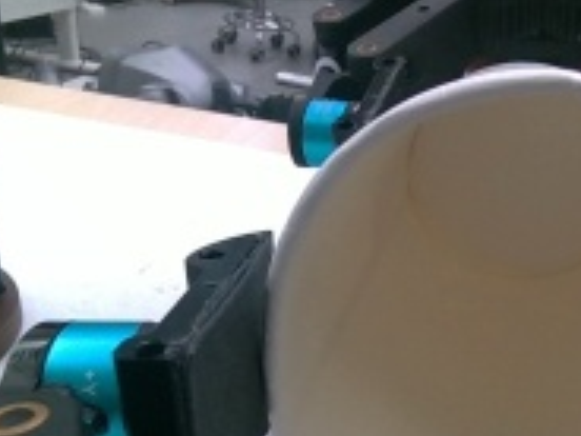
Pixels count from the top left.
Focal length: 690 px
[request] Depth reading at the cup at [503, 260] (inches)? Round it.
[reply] Approximately 5in
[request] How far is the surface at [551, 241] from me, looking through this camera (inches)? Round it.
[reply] Approximately 5in
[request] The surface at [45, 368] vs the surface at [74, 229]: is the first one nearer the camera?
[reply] Yep
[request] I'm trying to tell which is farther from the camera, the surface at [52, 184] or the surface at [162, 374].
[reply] The surface at [52, 184]
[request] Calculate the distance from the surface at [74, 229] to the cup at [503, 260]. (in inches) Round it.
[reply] Approximately 12in
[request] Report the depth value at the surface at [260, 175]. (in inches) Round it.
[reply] Approximately 19in
